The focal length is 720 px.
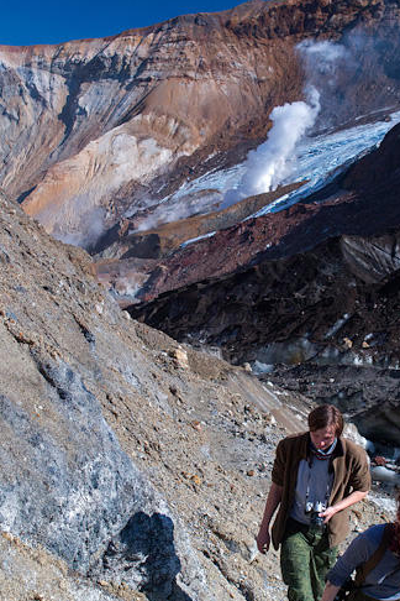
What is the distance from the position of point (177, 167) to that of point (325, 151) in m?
14.6

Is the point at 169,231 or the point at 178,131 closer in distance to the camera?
the point at 169,231

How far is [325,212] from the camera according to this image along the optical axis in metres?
44.9

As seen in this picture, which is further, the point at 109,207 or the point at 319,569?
the point at 109,207

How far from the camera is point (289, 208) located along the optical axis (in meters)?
48.0

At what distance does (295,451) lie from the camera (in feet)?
11.3

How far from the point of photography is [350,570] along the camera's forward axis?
2844mm

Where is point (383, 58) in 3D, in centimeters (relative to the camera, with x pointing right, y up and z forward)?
(1869, 2452, 7542)

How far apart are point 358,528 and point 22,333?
3.08 metres

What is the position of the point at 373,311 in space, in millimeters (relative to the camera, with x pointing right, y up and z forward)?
(4657, -295, 19441)

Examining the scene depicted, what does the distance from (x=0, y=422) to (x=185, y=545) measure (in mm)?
1335

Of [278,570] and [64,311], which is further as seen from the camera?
[64,311]

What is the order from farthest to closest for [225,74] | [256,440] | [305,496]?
[225,74] > [256,440] > [305,496]

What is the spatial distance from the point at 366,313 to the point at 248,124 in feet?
187

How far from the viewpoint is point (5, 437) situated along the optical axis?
11.9 ft

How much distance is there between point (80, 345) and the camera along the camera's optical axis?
17.8ft

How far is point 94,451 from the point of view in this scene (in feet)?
12.9

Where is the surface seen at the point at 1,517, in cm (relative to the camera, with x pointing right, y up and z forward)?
(-94, -103, 338)

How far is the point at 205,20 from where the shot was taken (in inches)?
3228

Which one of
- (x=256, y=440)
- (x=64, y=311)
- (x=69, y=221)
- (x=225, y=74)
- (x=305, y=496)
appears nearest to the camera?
(x=305, y=496)

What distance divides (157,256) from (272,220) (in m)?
9.54

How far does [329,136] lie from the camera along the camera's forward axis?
66313 mm

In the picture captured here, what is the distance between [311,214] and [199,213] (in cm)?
1680
